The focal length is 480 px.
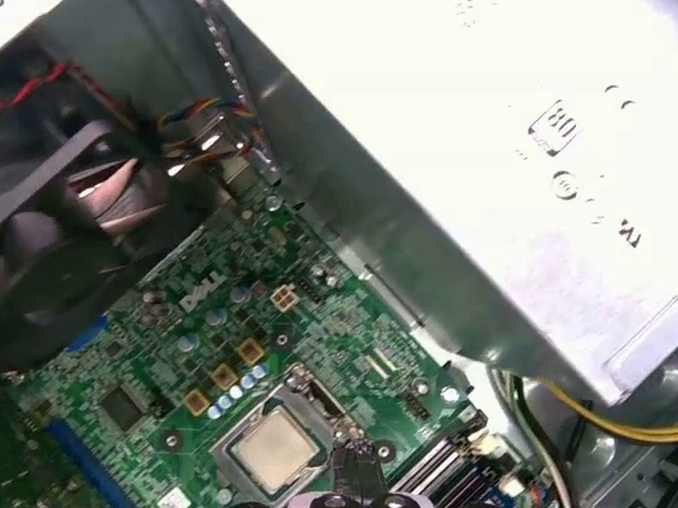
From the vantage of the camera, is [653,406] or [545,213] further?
[653,406]

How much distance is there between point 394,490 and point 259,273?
0.421 ft

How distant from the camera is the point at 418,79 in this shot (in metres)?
0.11

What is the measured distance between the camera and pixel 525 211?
4.13 inches

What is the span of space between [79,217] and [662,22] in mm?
160

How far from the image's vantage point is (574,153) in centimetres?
10.6

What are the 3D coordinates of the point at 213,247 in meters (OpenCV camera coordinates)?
(-0.066, -0.003, 0.247)

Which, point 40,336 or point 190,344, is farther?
point 190,344

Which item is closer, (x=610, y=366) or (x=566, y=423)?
(x=610, y=366)

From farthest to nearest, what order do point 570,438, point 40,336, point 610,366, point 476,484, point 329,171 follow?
point 570,438 > point 476,484 > point 40,336 > point 329,171 > point 610,366

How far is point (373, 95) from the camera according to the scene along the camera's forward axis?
0.355 ft

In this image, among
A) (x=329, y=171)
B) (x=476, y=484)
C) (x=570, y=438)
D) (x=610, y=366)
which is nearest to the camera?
(x=610, y=366)

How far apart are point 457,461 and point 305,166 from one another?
0.16m

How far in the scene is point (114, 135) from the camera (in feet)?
0.36

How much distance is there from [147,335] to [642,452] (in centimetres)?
26.1

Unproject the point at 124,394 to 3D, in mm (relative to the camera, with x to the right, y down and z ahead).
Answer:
(-109, 71, 234)

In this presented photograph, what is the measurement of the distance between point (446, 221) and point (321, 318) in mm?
147

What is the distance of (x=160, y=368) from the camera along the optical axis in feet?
0.78

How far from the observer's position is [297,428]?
0.23 meters

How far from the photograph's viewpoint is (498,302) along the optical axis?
0.11 metres

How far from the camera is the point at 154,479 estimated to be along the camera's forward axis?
0.23 m

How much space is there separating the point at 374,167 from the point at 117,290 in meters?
0.13

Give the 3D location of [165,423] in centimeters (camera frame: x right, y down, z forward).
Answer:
(-8.8, 8.6, 23.5)
